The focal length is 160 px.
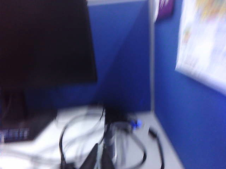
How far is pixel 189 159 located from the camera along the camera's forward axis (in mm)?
360

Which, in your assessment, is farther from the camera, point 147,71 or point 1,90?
point 147,71

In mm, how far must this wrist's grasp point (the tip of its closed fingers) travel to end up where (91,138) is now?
388

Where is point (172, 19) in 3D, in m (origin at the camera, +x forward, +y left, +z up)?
(0.386, -0.138, 0.154)

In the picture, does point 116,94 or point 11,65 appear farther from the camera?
point 116,94

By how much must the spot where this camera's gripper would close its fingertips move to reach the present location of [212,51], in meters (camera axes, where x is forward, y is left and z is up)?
(0.142, -0.152, 0.086)

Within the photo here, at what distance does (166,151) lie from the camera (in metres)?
0.471

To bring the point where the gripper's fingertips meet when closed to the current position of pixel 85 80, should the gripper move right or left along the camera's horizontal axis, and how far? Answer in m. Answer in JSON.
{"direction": "left", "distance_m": 0.084}

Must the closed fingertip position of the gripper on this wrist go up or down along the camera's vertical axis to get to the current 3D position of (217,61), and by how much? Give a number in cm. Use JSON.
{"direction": "up", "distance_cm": 6.8}

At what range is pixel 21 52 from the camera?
1.502 feet

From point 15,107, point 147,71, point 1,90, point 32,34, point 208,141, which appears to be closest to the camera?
point 208,141

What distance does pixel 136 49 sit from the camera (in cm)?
61.3

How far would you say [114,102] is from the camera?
26.56 inches

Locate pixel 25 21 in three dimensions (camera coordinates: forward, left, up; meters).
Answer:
(0.430, 0.238, 0.168)

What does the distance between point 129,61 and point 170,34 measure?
0.797ft

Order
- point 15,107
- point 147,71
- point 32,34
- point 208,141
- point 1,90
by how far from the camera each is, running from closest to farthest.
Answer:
point 208,141, point 32,34, point 1,90, point 15,107, point 147,71

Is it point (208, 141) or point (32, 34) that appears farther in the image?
point (32, 34)

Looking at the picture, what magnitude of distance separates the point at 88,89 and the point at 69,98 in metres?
0.091

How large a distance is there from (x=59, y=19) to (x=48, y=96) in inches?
13.22

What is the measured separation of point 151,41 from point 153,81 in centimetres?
16.0

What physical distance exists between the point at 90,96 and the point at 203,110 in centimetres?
45.9

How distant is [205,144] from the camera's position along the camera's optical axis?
11.14 inches

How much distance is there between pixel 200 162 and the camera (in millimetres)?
310

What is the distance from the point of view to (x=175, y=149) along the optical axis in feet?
1.481

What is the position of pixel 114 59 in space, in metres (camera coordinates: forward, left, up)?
(0.622, 0.004, 0.094)

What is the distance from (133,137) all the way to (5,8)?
0.529 m

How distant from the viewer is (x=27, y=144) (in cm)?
45.8
